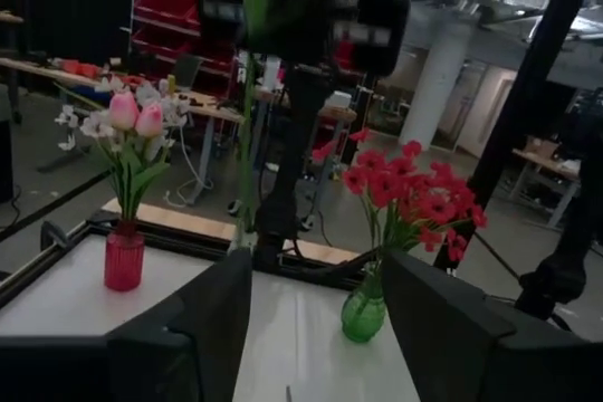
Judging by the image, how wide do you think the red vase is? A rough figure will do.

58 mm.

